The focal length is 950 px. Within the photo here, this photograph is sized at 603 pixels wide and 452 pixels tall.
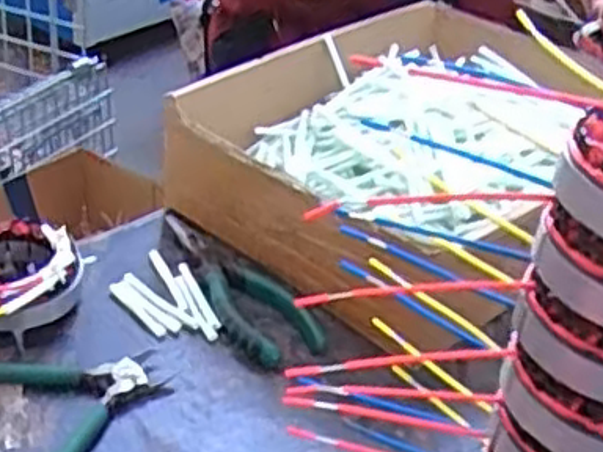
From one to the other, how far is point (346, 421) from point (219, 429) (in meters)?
0.070

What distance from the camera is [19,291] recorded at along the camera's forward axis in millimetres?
534

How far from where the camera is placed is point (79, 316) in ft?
1.900

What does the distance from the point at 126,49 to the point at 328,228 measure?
1717 mm

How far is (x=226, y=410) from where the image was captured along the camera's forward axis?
53.4 centimetres

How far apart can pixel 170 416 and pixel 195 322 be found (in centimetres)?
8.3

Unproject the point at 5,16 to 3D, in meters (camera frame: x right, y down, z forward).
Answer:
(-0.453, -0.322, 1.421)

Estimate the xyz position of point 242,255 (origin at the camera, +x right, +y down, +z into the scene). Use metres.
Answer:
(-0.041, 0.020, 0.656)

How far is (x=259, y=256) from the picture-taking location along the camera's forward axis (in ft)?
2.110

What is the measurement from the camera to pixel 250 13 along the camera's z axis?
3.852 feet

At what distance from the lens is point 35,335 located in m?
0.563

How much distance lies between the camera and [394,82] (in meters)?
0.762

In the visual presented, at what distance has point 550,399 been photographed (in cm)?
39.1

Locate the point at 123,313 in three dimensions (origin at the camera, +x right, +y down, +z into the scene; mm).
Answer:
(-113, 55, 593)

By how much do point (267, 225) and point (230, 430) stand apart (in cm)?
14.9

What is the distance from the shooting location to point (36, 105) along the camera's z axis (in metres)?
1.348

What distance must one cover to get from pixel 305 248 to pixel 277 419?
127 millimetres
